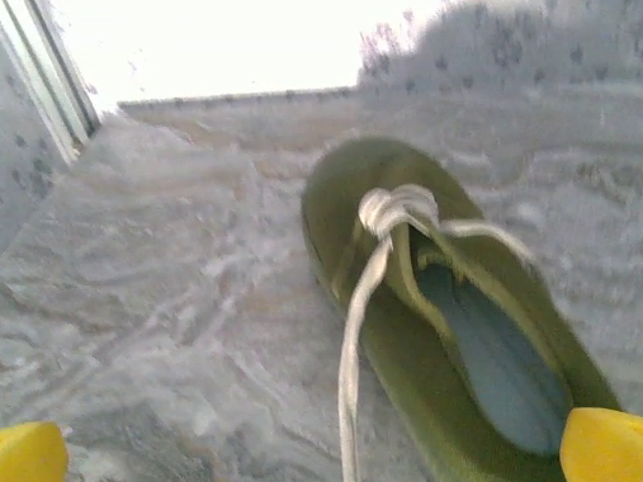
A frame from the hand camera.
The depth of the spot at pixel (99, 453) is 23.6 cm.
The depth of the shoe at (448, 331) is 22.0 cm.
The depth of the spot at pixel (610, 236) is 30.7 cm.
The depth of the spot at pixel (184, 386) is 25.9 cm.
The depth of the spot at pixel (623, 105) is 41.0 cm.
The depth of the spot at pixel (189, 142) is 43.9 cm.
